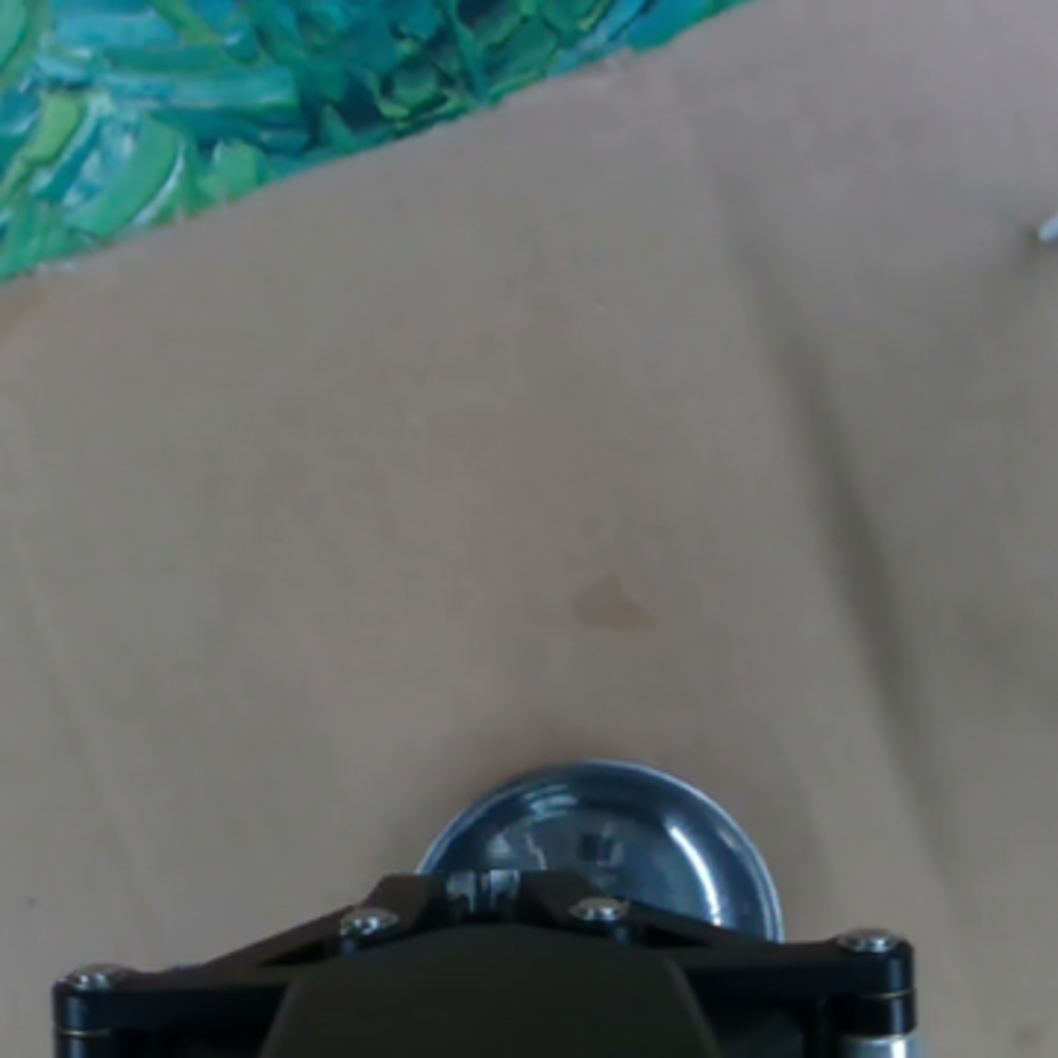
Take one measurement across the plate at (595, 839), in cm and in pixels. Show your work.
Actual size ≈ 6.2 cm
Edges: (471, 806), (765, 864)
Size in the image = √((765 - 471)² + (864 - 806)²) = 300 px
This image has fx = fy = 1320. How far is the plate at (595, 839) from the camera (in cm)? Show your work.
Depth = focal length × actual size / size in the image = 1320 × 6.2 / 300 = 27.3 cm
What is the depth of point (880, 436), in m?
0.277
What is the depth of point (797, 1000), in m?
0.127
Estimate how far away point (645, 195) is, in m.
0.272
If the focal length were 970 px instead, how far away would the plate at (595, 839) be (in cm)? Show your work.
Depth = focal length × actual size / size in the image = 970 × 6.2 / 300 = 20.0 cm
